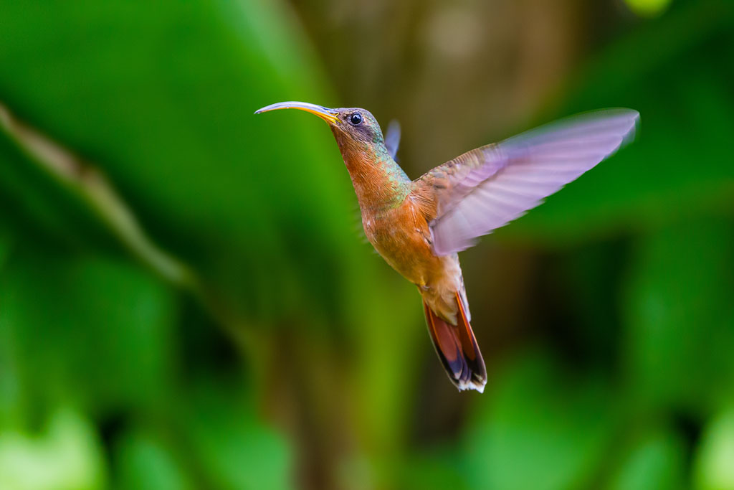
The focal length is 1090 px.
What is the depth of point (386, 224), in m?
0.350
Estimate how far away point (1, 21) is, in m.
0.509
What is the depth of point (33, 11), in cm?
52.8
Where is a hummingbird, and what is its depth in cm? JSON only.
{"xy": [458, 205], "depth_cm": 35.5}
